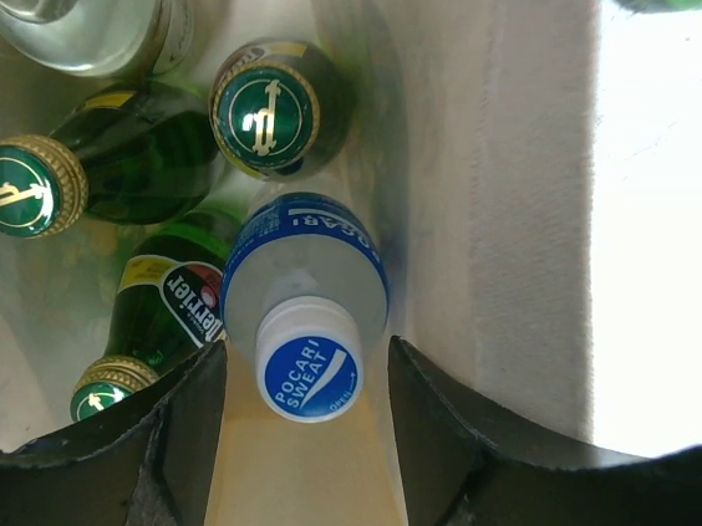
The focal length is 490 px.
Should a stitched panorama frame go on the left or right edge to reveal more space on the gold-capped bottle at (133, 158)'s side of the gripper?
Left

If x increases rightward in the image, is the image x of the gold-capped bottle at (133, 158) minus the image x of the green bottle cap at (266, 108) positive or negative?
Negative

